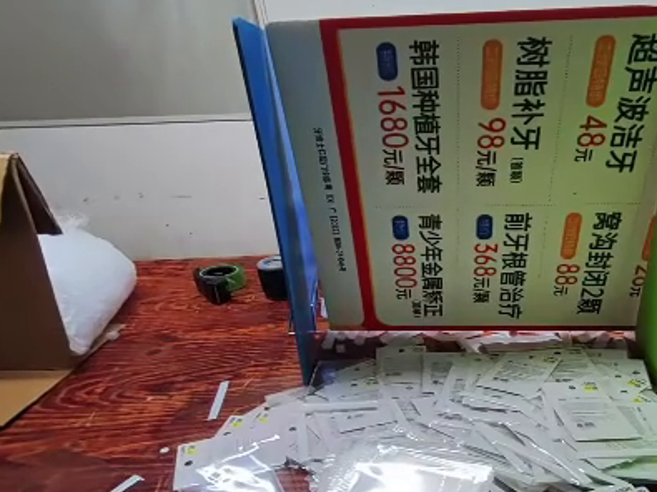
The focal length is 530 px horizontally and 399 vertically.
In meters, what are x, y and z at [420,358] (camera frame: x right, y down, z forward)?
(0.153, 0.247, 0.825)

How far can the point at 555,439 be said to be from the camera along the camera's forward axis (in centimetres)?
55.7

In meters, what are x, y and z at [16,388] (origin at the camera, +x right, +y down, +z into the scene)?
(-0.509, 0.326, 0.938)

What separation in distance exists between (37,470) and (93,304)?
0.425 m

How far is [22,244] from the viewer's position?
2.985 feet

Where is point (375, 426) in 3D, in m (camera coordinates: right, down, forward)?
(0.063, 0.316, 0.653)

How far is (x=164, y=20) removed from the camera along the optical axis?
1919mm

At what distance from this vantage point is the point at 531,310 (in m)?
0.843

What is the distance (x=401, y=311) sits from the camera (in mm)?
897

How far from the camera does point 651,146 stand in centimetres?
67.7

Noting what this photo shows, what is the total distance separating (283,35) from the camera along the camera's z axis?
0.697 meters

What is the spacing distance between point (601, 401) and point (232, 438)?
1.652 ft

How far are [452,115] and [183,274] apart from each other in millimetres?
968

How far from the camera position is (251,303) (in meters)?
1.198

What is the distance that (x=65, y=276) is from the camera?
3.630ft
